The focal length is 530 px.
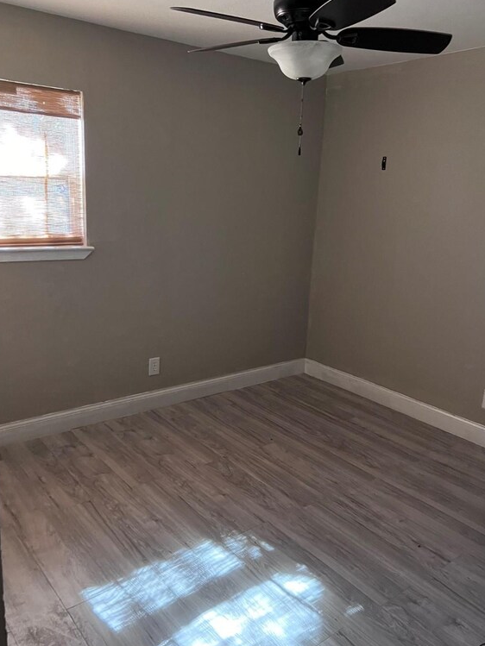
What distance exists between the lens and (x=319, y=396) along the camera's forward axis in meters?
3.99

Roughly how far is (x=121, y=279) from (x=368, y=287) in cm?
177

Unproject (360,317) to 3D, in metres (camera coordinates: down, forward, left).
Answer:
(-0.04, 3.97, -0.88)

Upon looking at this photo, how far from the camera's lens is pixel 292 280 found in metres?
4.19

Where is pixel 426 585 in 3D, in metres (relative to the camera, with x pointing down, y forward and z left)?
(1.04, 2.13, -0.73)

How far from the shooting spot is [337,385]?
4203mm

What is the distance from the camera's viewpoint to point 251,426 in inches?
135

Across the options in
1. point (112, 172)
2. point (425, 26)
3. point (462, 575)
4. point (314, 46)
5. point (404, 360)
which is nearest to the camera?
point (314, 46)

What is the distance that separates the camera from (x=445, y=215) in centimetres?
335

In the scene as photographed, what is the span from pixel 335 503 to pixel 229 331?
162cm

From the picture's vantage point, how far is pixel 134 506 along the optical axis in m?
2.53

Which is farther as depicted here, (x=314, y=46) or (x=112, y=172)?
(x=112, y=172)

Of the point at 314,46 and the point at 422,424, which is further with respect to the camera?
the point at 422,424

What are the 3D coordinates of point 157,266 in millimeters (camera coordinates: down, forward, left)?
(-368, 3432, 549)

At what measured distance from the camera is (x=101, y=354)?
3.32m

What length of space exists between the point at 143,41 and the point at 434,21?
5.21ft

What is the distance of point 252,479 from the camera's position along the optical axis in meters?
2.82

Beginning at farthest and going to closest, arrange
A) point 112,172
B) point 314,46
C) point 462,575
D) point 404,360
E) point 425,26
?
point 404,360, point 112,172, point 425,26, point 462,575, point 314,46

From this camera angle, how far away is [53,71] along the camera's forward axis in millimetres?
2793

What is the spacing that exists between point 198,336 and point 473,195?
199 centimetres

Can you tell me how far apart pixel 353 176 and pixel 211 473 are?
235 cm

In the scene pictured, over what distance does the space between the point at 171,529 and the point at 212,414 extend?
1.25 m

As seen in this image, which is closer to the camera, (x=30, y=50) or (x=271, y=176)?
(x=30, y=50)
